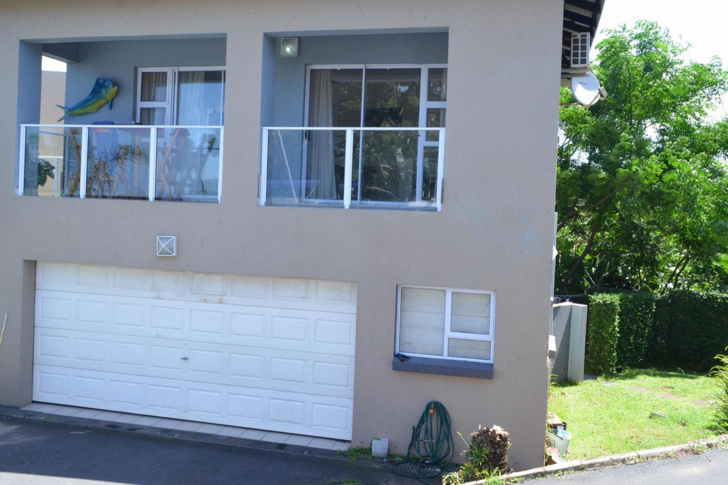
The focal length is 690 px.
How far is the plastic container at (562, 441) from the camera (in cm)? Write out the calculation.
Edge pixels: (561, 426), (564, 456)
Actual size ≈ 37.7 cm
Size in the image = sqrt((564 - 561)^2 + (456 - 426)^2) = 30 px
Depth = focal length * actual size / size in the image = 690 * 37.7 / 30 = 867.1 cm
